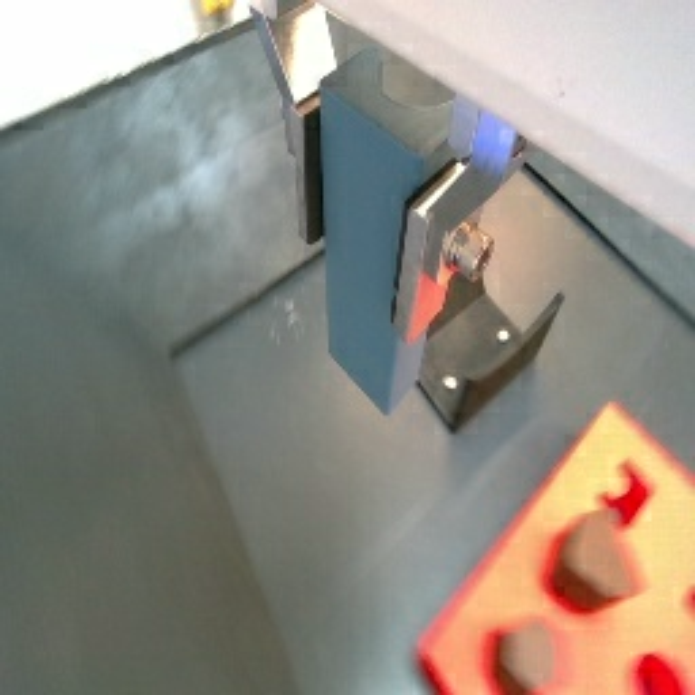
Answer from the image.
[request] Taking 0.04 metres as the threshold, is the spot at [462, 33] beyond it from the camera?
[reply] Yes
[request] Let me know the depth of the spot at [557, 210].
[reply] Approximately 0.547 metres.
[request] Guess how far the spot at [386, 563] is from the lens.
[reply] It's roughly 0.364 metres from the lens.
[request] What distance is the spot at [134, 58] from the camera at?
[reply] Depth: 0.493 metres.
